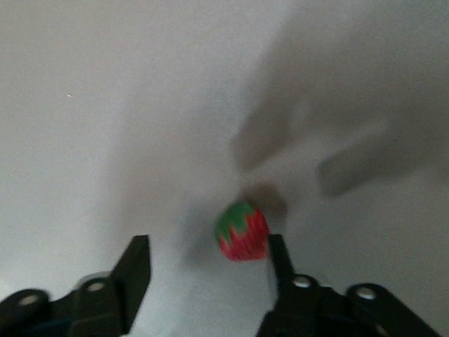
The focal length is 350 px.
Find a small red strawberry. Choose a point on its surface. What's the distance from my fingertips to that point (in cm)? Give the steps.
Where the fingertips would meet: at (208, 250), depth: about 16.4 cm
Small red strawberry: at (241, 229), depth: about 17.6 cm
Ahead = object depth - fingertip depth = 17.6 - 16.4 = 1.2 cm
Right of the fingertips: about 1.6 cm
Down from the fingertips: about -0.6 cm
Distance = sqrt(ahead^2 + right^2 + down^2) = sqrt(1.2^2 + 1.6^2 + (-0.6)^2) = 2.1 cm
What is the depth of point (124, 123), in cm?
20.1
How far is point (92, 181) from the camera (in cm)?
23.0
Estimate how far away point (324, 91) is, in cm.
15.3
